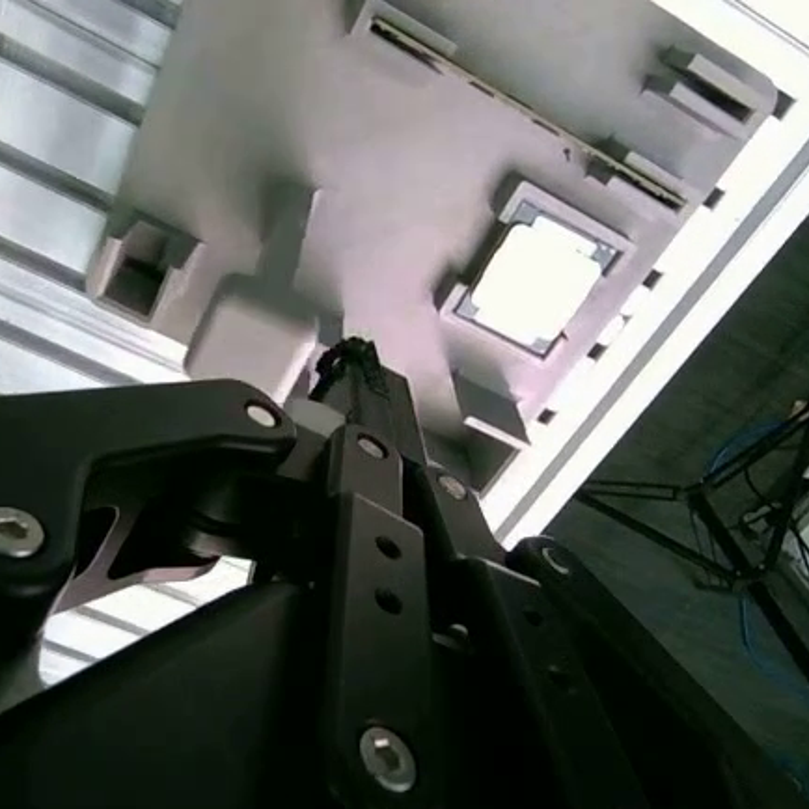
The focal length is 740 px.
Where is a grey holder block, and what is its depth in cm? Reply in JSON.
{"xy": [142, 261], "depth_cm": 31.5}
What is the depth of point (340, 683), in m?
0.071
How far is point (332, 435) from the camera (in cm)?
12.6
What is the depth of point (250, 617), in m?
0.084
